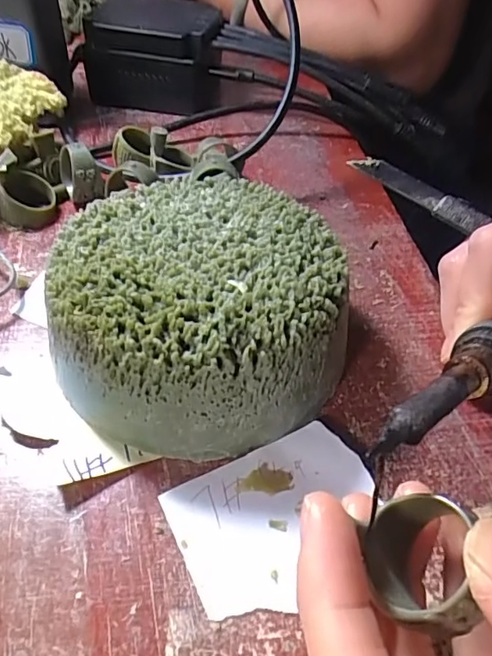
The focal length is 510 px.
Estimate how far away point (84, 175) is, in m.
0.252
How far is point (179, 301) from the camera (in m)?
0.162
